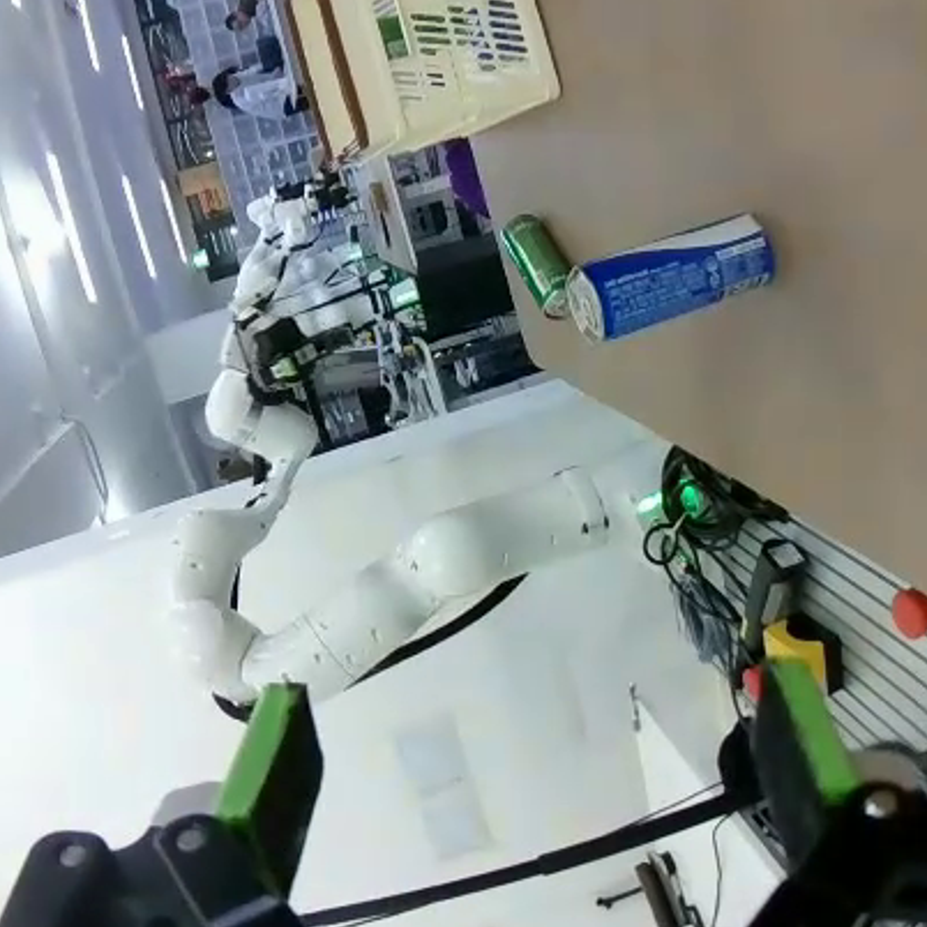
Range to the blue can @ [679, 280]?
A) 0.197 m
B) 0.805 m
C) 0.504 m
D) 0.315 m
C) 0.504 m
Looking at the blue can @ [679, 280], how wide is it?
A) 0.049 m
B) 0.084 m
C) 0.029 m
A) 0.049 m
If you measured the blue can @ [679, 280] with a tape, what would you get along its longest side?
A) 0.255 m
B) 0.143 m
B) 0.143 m
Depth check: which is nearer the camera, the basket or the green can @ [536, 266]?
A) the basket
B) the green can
A) the basket
